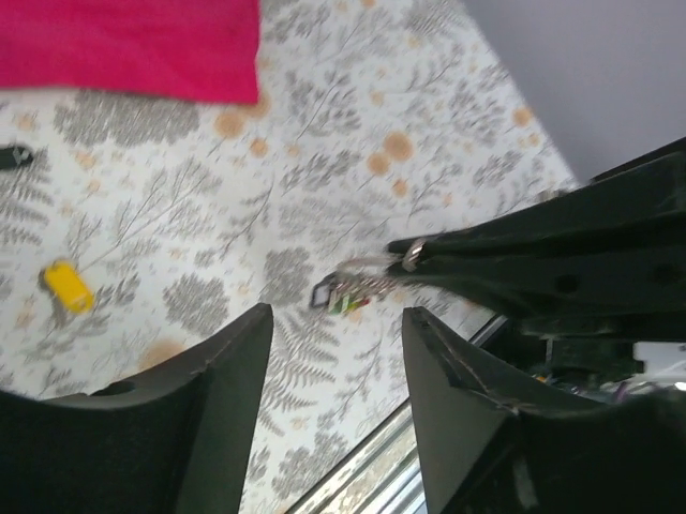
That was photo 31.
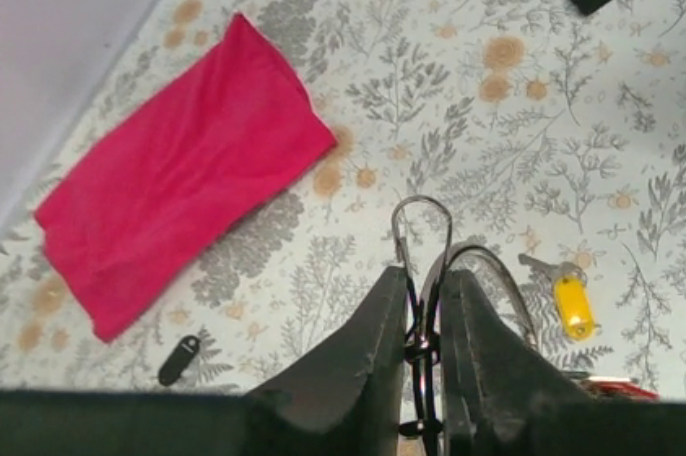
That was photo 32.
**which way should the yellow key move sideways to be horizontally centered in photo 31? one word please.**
Right

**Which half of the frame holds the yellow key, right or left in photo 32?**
Right

